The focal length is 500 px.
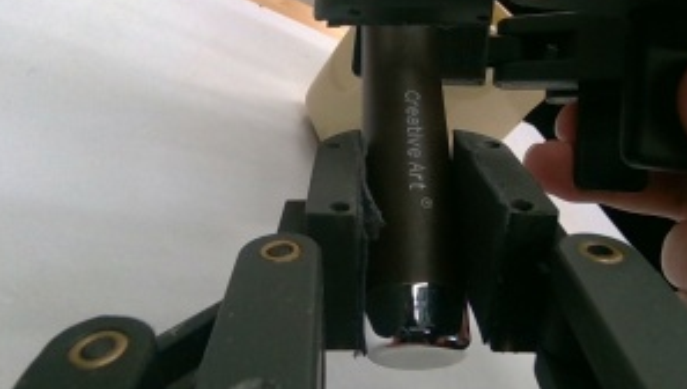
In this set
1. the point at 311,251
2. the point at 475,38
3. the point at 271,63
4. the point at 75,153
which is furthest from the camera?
the point at 271,63

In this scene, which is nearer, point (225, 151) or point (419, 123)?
point (419, 123)

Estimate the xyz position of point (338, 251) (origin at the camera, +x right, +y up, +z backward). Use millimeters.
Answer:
(-1, -8, -75)

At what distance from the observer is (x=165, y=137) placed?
214 millimetres

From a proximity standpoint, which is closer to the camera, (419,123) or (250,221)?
(419,123)

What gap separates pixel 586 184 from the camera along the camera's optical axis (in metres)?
0.14

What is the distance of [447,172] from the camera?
0.09m

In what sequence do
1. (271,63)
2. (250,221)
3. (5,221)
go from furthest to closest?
(271,63) → (250,221) → (5,221)

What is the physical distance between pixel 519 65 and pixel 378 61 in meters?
0.05

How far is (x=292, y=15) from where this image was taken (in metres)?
0.45

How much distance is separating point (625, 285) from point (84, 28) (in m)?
0.24

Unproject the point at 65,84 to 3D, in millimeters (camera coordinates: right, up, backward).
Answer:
(-111, 44, -200)

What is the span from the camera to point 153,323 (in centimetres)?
15.8

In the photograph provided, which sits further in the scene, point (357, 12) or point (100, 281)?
point (100, 281)

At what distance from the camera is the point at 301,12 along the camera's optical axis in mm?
470

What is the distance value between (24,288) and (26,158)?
0.05m

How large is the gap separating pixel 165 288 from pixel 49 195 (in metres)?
0.05

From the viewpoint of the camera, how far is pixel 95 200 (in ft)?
0.57

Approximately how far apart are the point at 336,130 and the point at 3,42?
5.92 inches

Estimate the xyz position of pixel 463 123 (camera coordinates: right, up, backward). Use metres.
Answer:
(0.059, 0.034, -0.241)

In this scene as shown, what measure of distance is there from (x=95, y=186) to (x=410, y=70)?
130mm

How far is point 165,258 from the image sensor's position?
0.17 metres

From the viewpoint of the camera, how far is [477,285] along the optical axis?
0.270 ft
